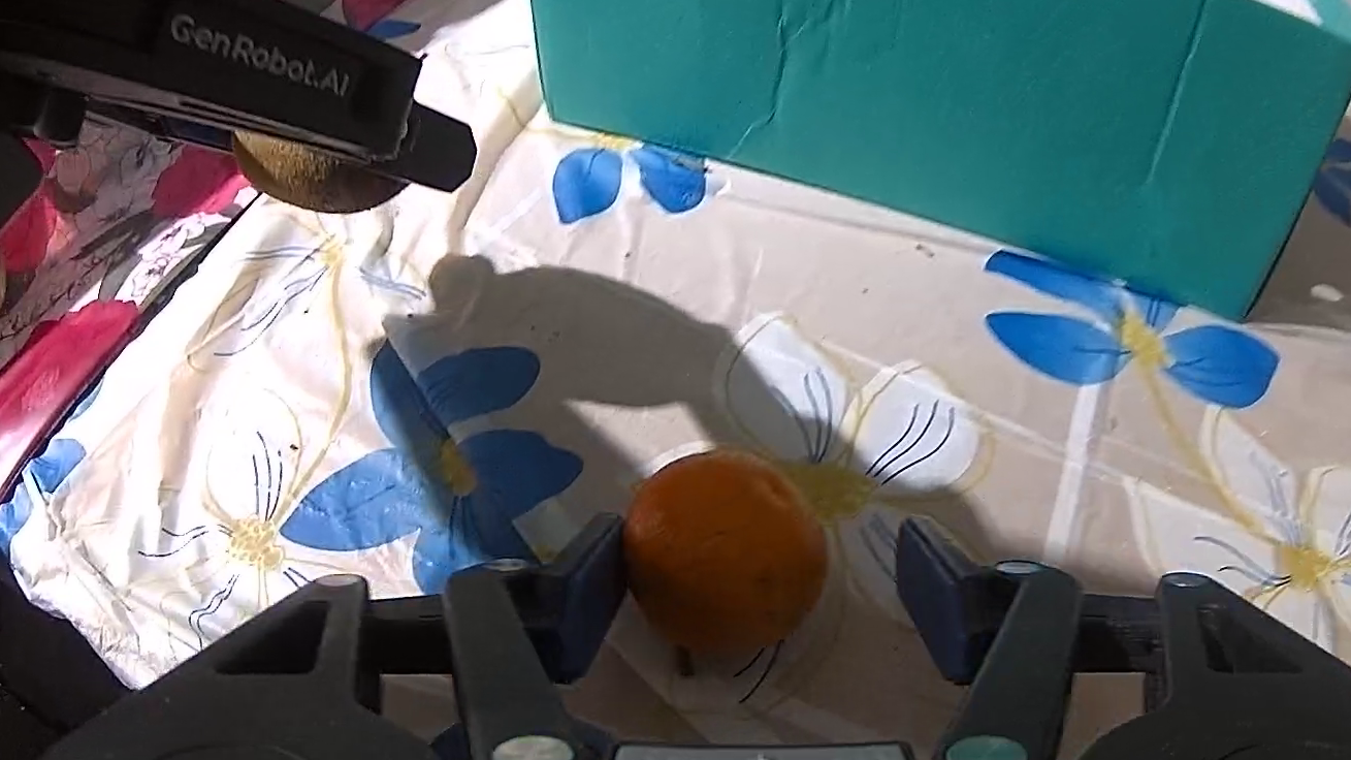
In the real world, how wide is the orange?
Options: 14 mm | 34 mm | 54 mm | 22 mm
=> 34 mm
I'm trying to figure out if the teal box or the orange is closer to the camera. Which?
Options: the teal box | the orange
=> the orange
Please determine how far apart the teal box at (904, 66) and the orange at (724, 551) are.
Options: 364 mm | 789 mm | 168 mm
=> 168 mm
